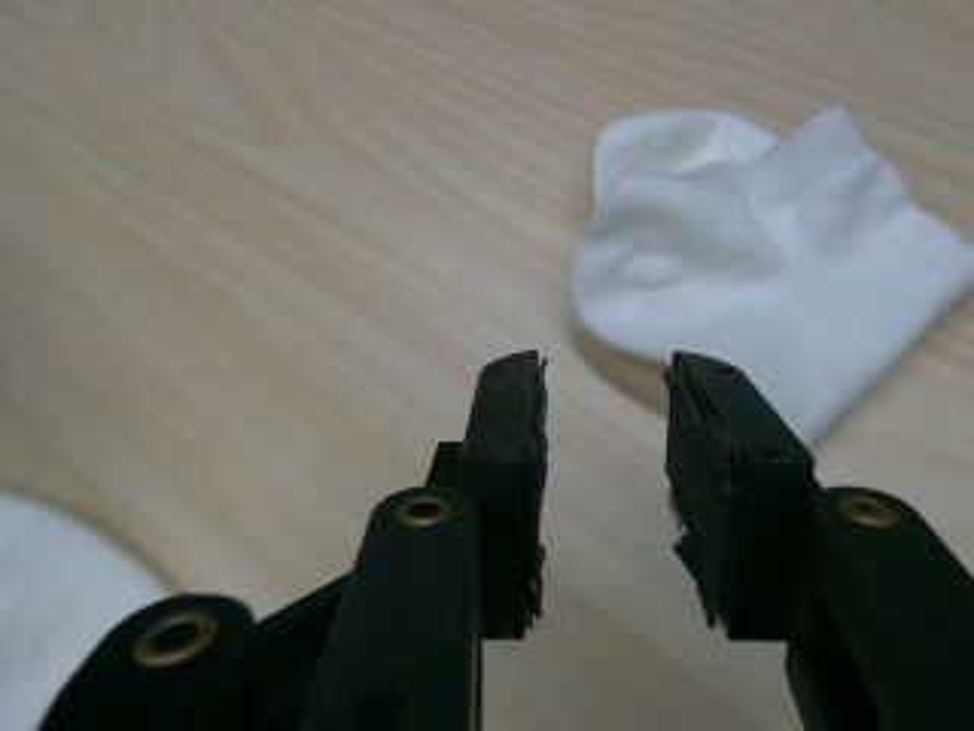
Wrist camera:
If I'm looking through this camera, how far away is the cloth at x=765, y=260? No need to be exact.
17 centimeters.
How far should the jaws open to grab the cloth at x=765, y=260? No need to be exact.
10 centimeters.
